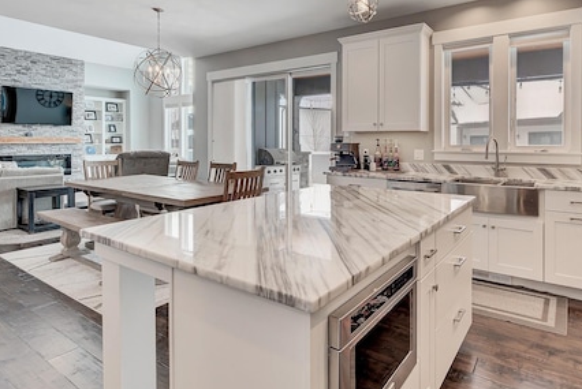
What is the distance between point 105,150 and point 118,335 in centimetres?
1118

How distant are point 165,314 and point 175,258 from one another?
1977mm

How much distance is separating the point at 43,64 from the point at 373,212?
1044 centimetres

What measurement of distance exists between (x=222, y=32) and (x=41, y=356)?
4135 millimetres

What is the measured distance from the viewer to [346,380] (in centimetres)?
94

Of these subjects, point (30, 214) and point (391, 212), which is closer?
point (391, 212)

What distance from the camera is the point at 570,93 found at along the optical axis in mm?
3099

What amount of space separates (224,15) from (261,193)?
2.21 meters

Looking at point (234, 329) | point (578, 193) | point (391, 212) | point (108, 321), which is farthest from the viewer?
point (578, 193)

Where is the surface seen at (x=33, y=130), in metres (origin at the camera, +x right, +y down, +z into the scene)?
(-5.86, -1.53, 9.51)

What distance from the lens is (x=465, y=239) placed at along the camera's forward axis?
1.98 meters

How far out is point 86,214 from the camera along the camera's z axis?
412 cm

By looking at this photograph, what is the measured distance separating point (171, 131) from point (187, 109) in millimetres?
980

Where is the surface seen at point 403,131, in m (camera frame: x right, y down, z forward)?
(1.31, -0.73, 4.19)

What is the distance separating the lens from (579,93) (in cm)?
304

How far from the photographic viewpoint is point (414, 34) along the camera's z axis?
147 inches

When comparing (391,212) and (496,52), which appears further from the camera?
(496,52)

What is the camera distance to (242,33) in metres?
5.11

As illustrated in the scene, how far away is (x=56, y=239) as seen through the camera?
5.01m

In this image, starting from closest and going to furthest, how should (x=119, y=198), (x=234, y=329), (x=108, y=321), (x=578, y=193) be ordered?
(x=234, y=329) < (x=108, y=321) < (x=578, y=193) < (x=119, y=198)

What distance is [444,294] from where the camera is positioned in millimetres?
1668

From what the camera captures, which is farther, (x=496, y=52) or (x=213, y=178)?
(x=213, y=178)

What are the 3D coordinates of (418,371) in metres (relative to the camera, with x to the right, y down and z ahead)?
(0.49, 0.66, 1.42)
